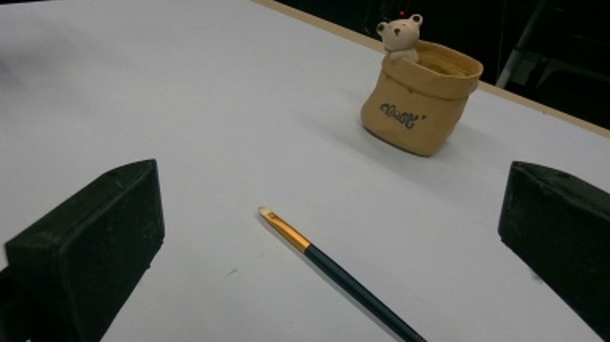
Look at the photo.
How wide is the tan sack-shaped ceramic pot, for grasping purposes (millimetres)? About 72 mm.
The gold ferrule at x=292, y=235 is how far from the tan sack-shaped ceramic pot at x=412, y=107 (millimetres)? About 145 mm.
